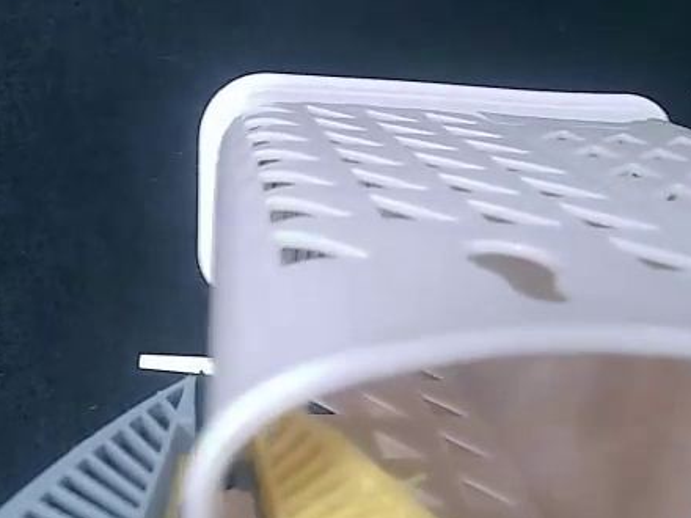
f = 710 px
The z-distance from the camera to the point at (206, 341) is 22.8 centimetres.
In the real scene, the point at (73, 207) and the point at (638, 51) are separated by 18.3 centimetres, point to point.
The point at (76, 63) lies at a distance from the point at (95, 327) of about 8.1 centimetres.
Taking depth into account, the point at (206, 341) and the point at (138, 255) are 3.5 centimetres apart.
The range from the camera to the point at (638, 51) is 23.6 centimetres.
